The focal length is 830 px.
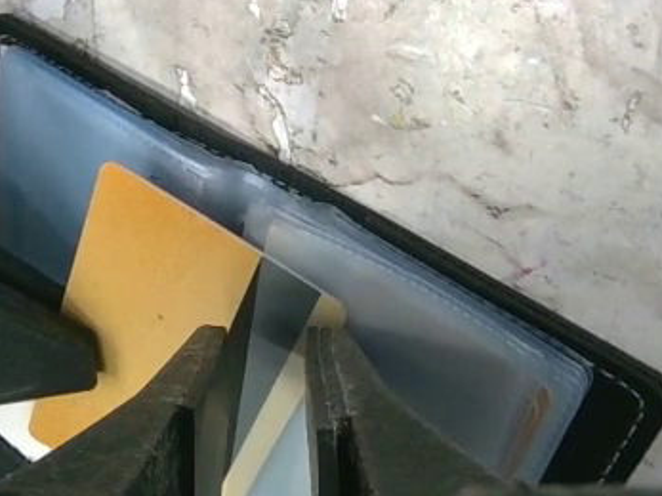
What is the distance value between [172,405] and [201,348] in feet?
0.091

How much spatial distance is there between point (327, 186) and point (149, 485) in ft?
0.263

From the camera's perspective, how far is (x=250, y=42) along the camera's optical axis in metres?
0.148

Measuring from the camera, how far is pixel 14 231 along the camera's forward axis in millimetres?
198

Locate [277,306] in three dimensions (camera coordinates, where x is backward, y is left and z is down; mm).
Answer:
(-157, 10, 11)

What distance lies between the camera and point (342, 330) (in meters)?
0.141

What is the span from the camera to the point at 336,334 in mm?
137

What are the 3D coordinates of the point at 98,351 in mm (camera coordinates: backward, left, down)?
(-179, 51, 23)

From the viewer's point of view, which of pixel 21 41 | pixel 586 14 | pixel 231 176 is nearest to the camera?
pixel 586 14

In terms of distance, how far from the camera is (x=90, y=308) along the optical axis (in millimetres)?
176

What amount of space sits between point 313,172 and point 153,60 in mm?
42

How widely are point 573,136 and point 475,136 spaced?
0.016m

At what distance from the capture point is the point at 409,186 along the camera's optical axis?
14.1 cm

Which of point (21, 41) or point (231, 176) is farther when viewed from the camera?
point (21, 41)

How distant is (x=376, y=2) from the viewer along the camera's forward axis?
0.430ft

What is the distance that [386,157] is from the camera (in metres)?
0.141

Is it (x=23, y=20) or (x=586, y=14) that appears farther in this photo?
(x=23, y=20)

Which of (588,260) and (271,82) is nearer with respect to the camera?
(588,260)

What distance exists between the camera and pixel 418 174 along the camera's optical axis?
5.47 inches

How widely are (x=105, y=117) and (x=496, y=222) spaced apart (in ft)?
0.277

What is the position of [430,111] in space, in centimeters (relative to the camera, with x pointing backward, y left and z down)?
(-13.3, -1.6, -2.2)

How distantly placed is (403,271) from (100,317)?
2.78 inches

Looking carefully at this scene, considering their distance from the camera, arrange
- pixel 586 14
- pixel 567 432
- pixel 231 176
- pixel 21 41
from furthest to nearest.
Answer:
1. pixel 21 41
2. pixel 231 176
3. pixel 567 432
4. pixel 586 14
